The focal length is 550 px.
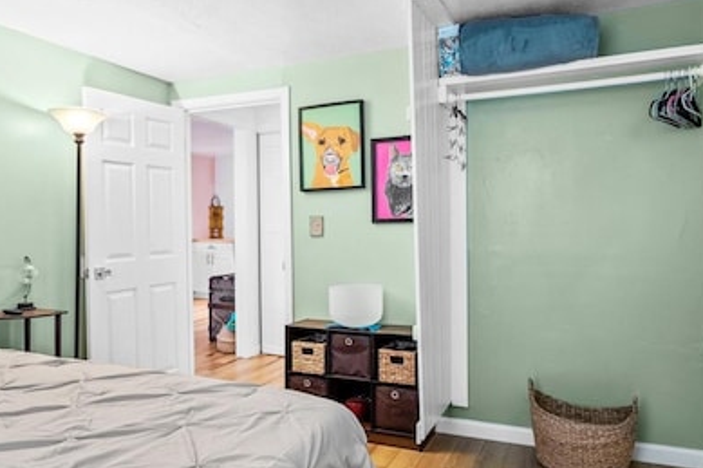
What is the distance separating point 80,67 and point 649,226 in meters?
3.53

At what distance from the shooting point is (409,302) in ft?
11.8

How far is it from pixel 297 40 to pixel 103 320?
2.14m

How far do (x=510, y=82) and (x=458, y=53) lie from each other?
1.10 ft

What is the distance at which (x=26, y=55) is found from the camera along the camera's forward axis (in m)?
3.09

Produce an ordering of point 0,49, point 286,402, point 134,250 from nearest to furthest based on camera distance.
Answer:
point 286,402 → point 0,49 → point 134,250

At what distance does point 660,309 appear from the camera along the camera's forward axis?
3025 millimetres

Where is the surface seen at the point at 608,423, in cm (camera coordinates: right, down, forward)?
(137, 102, 307)

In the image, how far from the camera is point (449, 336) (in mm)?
3399

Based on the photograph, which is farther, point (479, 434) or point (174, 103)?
point (174, 103)

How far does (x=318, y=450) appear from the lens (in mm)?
1558

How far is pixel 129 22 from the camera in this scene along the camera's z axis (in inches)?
117

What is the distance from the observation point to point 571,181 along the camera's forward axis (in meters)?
3.17

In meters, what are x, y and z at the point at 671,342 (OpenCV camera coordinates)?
(1.68, 0.57, 3.01)

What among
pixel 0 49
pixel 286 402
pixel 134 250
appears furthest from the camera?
pixel 134 250

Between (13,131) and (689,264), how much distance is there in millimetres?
3751

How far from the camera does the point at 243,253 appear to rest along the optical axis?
5.36 m

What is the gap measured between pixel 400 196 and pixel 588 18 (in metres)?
1.44

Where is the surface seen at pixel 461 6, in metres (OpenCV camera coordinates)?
(0.59, -1.24, 2.97)

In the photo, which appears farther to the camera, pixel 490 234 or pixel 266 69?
pixel 266 69

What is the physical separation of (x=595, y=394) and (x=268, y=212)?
11.1 feet

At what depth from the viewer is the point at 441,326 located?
326 cm

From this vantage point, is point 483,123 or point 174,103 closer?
point 483,123
